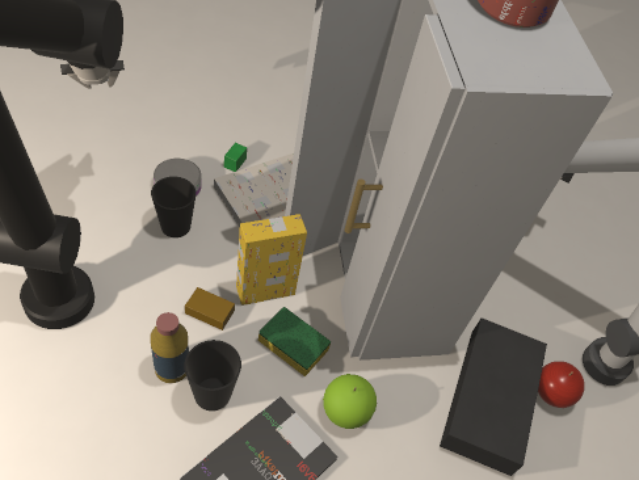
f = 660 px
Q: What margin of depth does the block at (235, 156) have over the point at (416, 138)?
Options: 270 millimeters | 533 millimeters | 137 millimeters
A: 533 millimeters
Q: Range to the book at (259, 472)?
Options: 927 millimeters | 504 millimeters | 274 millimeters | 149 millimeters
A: 927 millimeters
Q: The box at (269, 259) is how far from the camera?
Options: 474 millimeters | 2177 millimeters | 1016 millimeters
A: 1016 millimeters
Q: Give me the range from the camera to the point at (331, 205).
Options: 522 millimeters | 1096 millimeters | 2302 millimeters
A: 1096 millimeters
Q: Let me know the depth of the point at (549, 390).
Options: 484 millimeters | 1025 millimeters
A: 1025 millimeters
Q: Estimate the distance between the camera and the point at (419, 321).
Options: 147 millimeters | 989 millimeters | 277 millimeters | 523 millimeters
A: 989 millimeters
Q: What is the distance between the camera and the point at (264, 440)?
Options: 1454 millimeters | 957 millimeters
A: 957 millimeters
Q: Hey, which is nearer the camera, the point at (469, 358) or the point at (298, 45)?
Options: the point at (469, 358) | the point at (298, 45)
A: the point at (469, 358)
